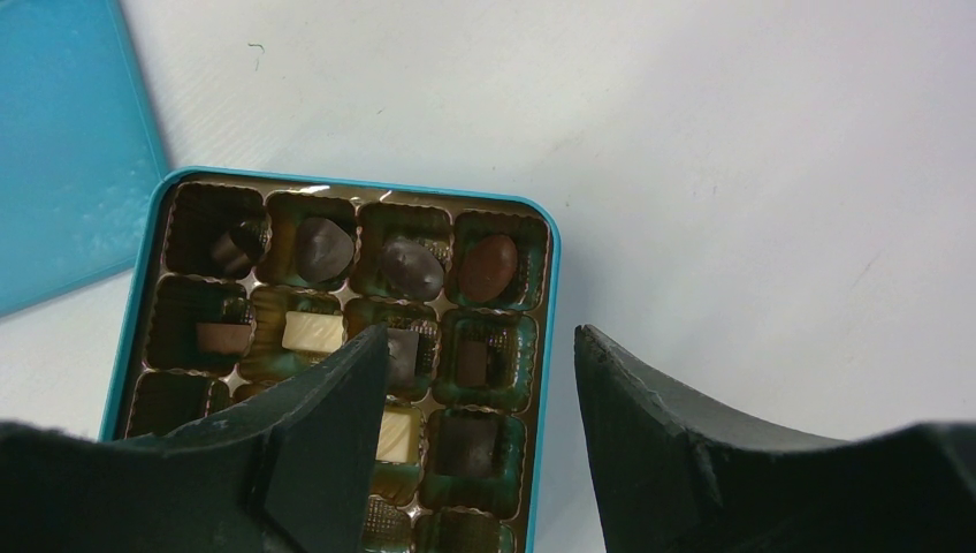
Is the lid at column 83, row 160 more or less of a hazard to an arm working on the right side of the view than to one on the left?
less

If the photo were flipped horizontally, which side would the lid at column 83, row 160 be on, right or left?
right

